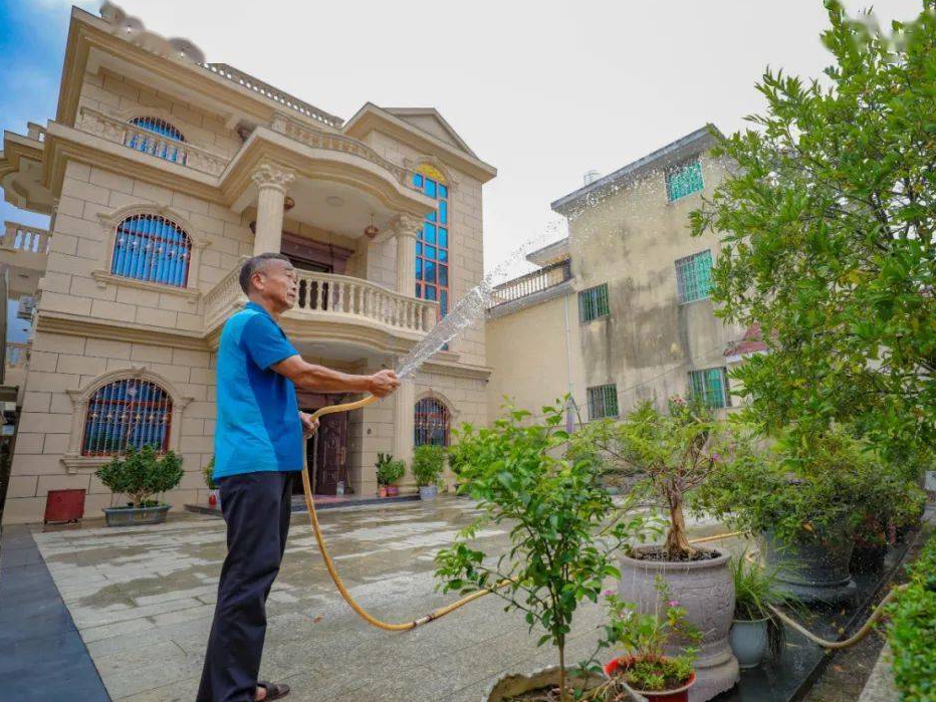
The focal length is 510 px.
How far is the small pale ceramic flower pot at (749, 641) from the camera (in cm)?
258.6
